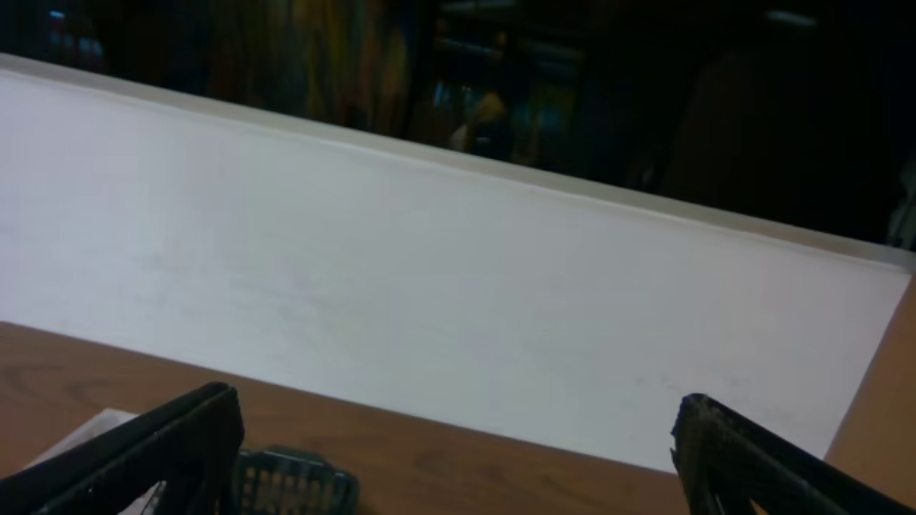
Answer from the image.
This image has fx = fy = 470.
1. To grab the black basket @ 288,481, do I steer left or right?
left
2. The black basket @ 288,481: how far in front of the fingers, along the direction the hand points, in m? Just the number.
0.219
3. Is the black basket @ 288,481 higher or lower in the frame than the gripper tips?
lower
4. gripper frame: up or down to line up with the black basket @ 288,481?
down
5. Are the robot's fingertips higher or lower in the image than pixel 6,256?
lower
